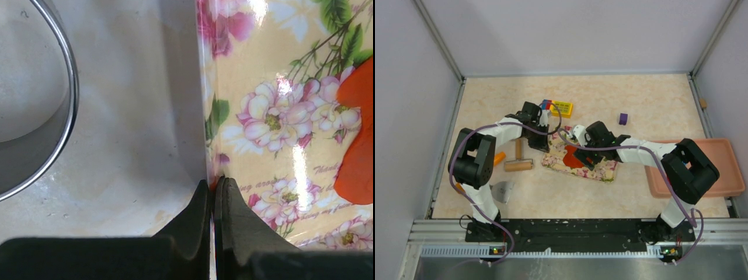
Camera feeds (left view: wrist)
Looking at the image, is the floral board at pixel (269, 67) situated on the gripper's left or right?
Right, no doubt.
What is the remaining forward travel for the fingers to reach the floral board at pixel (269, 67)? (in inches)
1.1 inches forward.
